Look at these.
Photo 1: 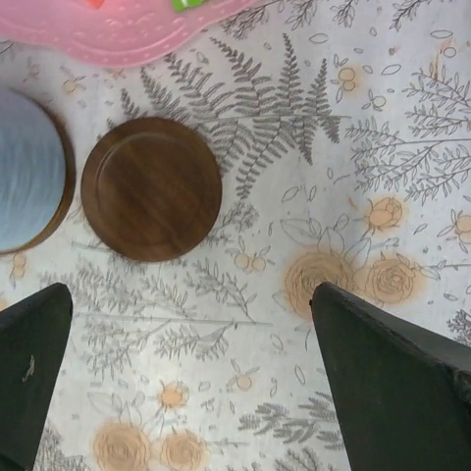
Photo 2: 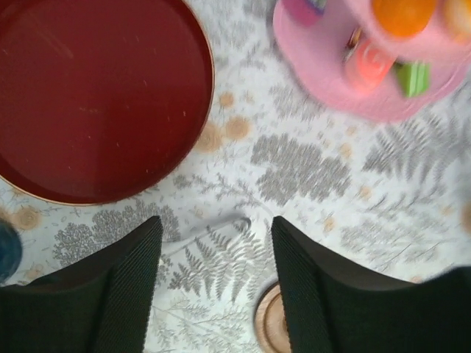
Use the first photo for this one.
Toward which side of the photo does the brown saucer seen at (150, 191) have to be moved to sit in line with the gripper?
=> right
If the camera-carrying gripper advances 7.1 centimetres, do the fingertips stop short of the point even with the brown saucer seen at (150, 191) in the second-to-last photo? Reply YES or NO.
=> YES
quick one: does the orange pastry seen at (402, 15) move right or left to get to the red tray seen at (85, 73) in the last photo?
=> left
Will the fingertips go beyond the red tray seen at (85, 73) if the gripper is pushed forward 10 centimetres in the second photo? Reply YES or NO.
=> NO
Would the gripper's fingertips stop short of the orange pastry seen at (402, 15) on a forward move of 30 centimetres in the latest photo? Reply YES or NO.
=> NO
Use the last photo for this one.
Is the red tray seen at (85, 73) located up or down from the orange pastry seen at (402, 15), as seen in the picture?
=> down
